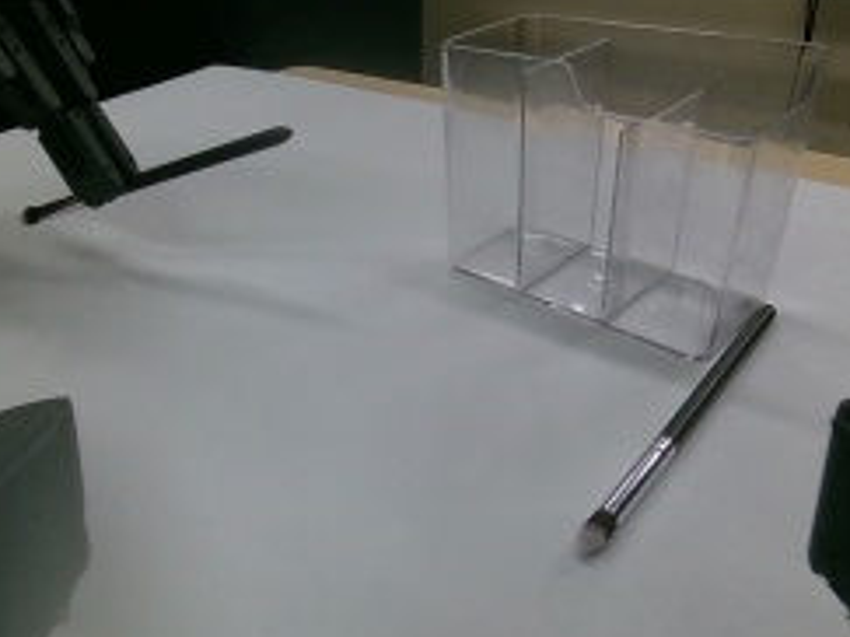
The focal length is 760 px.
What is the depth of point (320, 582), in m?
0.21
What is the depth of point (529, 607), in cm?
20.1
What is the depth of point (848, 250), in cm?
34.1
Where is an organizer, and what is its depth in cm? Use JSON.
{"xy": [627, 127], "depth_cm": 25.3}
